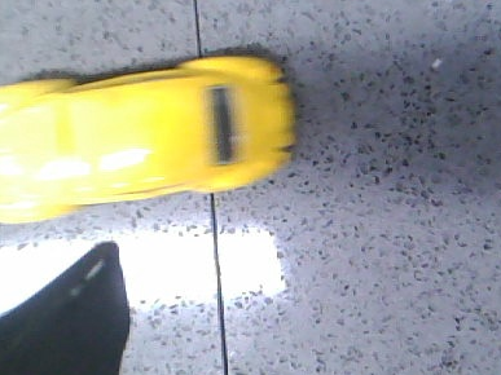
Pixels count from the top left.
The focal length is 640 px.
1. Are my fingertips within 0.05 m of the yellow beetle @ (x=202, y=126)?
no
